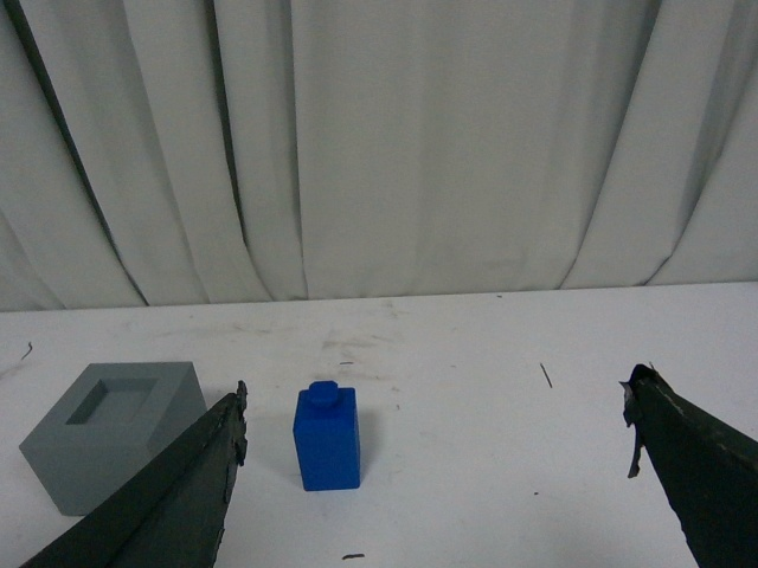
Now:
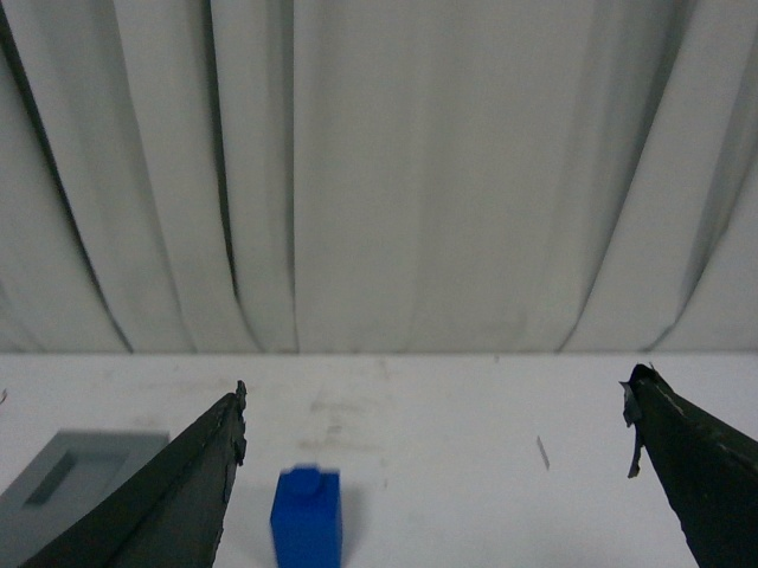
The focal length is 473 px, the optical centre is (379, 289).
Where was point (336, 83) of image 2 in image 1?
[334, 20]
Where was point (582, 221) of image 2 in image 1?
[579, 154]
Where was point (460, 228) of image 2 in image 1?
[460, 165]
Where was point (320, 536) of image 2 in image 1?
[340, 443]
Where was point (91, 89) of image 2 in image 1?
[93, 36]
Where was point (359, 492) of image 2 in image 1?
[373, 415]
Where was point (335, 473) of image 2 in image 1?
[351, 389]
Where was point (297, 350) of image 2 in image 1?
[307, 296]
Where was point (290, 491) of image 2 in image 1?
[311, 402]
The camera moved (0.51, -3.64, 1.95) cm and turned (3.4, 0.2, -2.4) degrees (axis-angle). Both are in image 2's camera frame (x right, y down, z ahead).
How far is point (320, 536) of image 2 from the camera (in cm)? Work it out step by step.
In image 1: (340, 443)
Lens distortion: small
Without the rotation = (340, 443) rotated by (-3.4, -0.2, 2.4) degrees = (330, 473)
Shift in y = 473 − 536 = -63 px
Pixels from centre = 473 − 289 = 184 px
Depth = (focal length × move down − pixels from centre × move ahead) / shift = (473 × (-3.64) − 184 × 1.95) / (-63) = (-1721.72 − 358.8) / (-63) = -2080.52 / (-63) = 33.0 cm
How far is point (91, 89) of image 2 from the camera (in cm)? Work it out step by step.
In image 1: (93, 36)
Lens distortion: small
Without the rotation = (93, 36) rotated by (-3.4, -0.2, 2.4) degrees = (109, 59)
Shift in y = 59 − 89 = -30 px
Pixels from centre = 59 − 289 = -230 px
Depth = (focal length × move down − pixels from centre × move ahead) / shift = (473 × (-3.64) − (-230) × 1.95) / (-30) = (-1721.72 − (-448.5)) / (-30) = -1273.22 / (-30) = 42.4 cm
